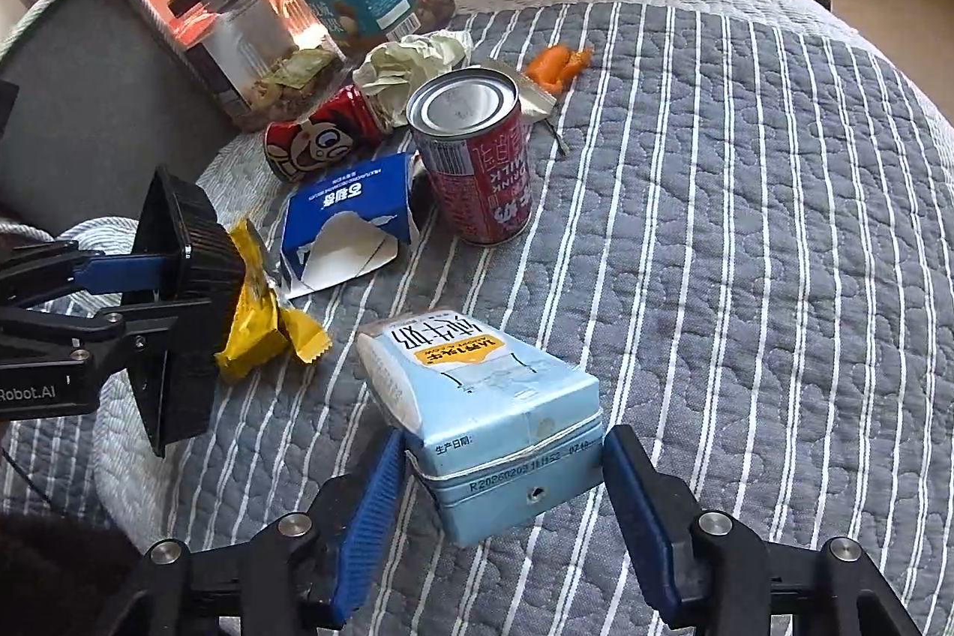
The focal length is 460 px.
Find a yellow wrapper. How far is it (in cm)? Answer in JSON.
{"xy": [262, 316], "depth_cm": 24.8}
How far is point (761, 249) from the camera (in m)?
0.215
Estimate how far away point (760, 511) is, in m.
0.170
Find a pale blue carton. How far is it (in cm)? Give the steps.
Pixel: (483, 410)
Opposite edges: (406, 443), (566, 362)
Size in the image = sqrt((566 - 406)^2 + (443 - 362)^2) = 179 px
Physical size: about 4.5 cm
Depth = focal length * physical size / size in the image = 460 * 4.5 / 179 = 11.6 cm
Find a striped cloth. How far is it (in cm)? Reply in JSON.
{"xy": [766, 241], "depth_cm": 21.5}
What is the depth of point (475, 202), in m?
0.219
